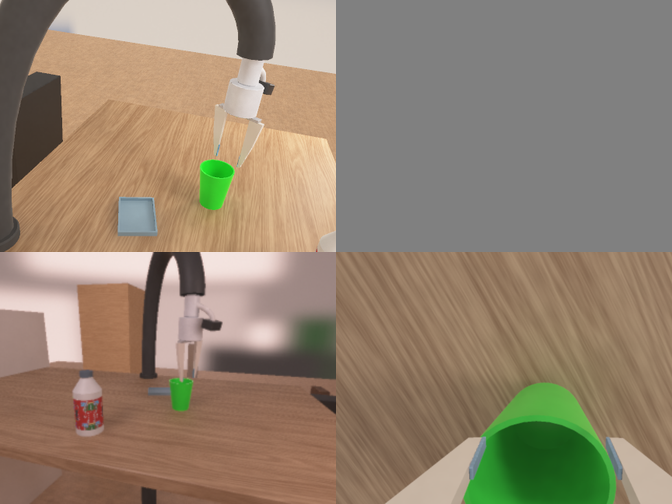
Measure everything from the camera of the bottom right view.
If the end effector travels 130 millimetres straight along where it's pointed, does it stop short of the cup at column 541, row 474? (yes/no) no
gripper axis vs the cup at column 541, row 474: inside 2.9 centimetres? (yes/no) no
